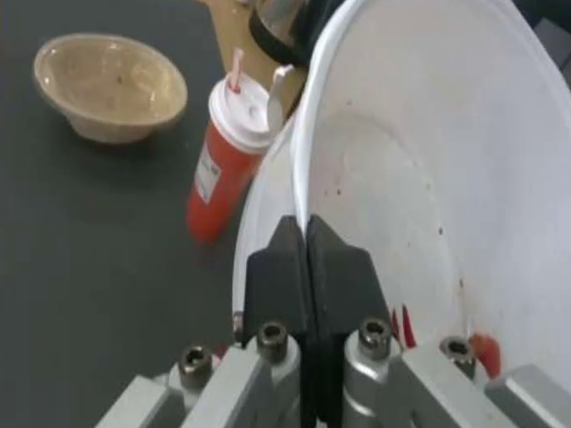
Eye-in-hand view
- sensor-to-point at column 169, row 29 distance (cm): 79.7
- sensor-to-white bowl seen at column 467, row 178 distance (cm): 25.3
- sensor-to-point at column 374, row 95 distance (cm): 22.5
- sensor-to-point at column 520, row 131 distance (cm): 23.8
- sensor-to-point at column 99, row 11 distance (cm): 72.2
- sensor-to-point at column 336, row 268 distance (cm): 11.2
